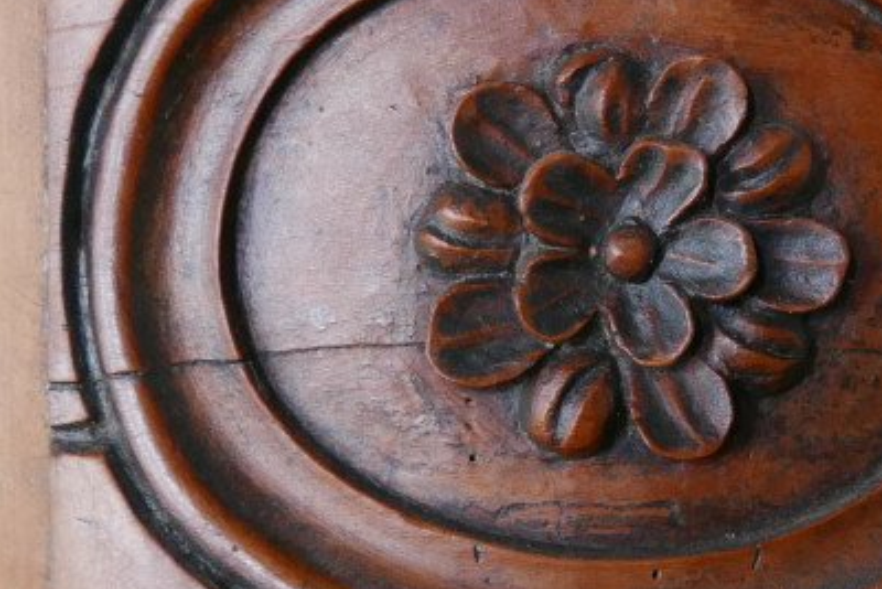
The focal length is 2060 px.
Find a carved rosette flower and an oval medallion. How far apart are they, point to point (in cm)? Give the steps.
Carved rosette flower: at (629, 252), depth ≈ 19.0 cm
Oval medallion: at (605, 248), depth ≈ 19.2 cm
Offset across the image ≈ 0.2 cm
Depth offset = 19.2 - 19.0 = 0.2 cm
Straight-line distance = √(offset across the image² + depth offset²) = √(0.2² + 0.2²) = 0.3 cm
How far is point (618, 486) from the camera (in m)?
0.19
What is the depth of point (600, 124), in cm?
19.1
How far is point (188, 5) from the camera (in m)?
0.19
